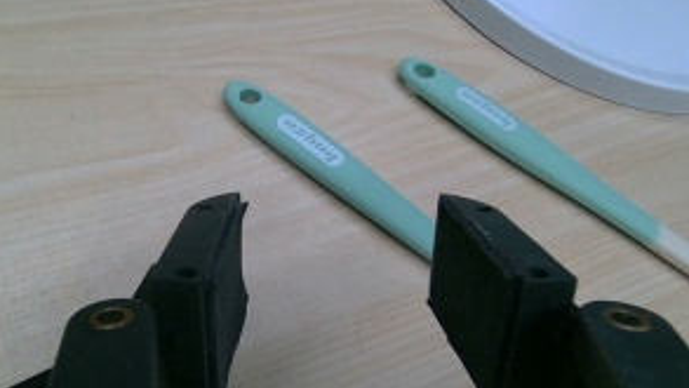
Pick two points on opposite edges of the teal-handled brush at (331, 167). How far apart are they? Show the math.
Physical span: about 1.3 cm
Edge pixels: (320, 182), (344, 150)
Span in the image = sqrt((344 - 320)^2 + (182 - 150)^2) = 40 px
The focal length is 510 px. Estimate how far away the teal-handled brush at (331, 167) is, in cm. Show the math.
Depth = focal length * physical span / span in the image = 510 * 1.3 / 40 = 16.6 cm
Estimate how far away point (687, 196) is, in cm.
19.4
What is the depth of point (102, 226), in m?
0.14
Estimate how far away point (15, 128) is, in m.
0.15
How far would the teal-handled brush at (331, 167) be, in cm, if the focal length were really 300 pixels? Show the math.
Depth = focal length * physical span / span in the image = 300 * 1.3 / 40 = 9.8 cm
